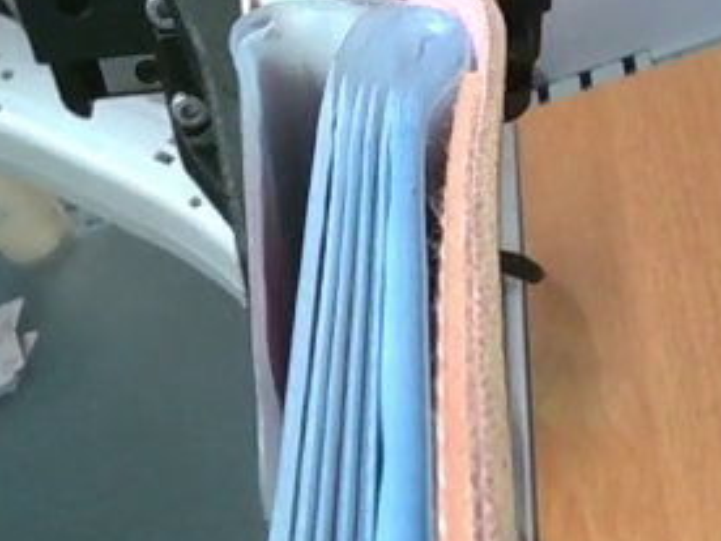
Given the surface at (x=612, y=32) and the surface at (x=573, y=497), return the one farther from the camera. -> The surface at (x=612, y=32), I'd say.
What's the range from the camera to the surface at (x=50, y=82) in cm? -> Somewhere near 46.7 cm.
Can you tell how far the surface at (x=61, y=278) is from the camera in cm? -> About 79.1 cm from the camera.
